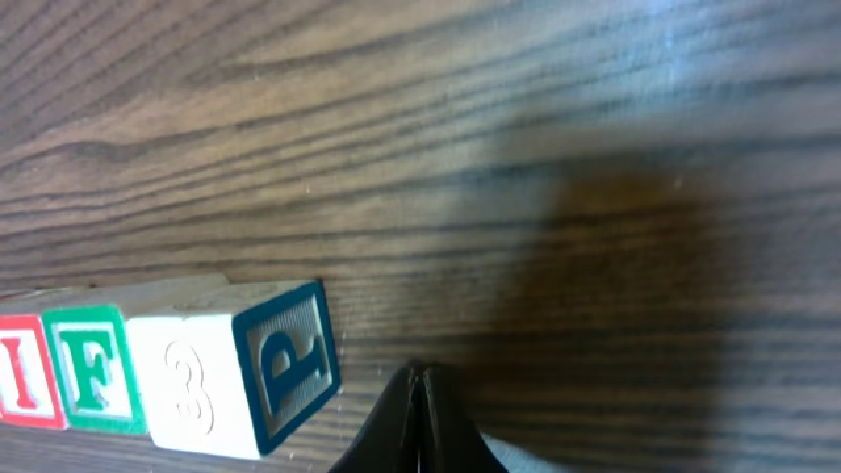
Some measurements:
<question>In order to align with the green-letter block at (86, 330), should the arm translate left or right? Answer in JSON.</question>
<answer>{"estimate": "left"}</answer>
